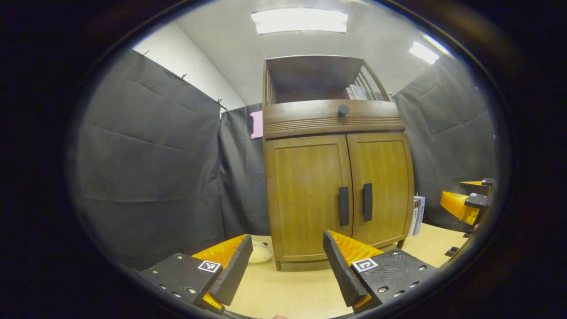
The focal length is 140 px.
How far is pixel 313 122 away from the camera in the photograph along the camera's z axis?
298mm

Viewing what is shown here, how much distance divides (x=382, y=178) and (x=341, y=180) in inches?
4.19

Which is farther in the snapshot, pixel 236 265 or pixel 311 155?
pixel 311 155

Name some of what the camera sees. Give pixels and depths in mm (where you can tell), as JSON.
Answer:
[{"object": "table", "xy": [288, 287]}, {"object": "shoe cabinet", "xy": [337, 177], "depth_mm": 279}, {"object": "drawer knob", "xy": [343, 110], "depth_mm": 276}]

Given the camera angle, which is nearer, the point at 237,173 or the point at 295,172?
the point at 295,172

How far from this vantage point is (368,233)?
0.250 metres

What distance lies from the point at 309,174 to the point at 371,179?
0.142m

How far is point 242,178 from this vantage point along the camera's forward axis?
80.3cm

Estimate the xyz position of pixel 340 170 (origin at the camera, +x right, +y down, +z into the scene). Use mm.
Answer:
(121, 20, 279)

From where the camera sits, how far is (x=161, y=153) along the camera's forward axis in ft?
1.582

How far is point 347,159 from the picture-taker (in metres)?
0.280

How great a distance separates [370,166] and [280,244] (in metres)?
0.285

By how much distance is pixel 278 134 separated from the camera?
11.92 inches

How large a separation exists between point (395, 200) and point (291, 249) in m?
0.282

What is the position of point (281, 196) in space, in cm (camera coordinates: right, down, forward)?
(-0.3, 8.2, 28.6)

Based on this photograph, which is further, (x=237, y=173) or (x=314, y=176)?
(x=237, y=173)

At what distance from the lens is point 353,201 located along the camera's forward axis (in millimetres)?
267

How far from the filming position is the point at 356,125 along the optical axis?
285 mm
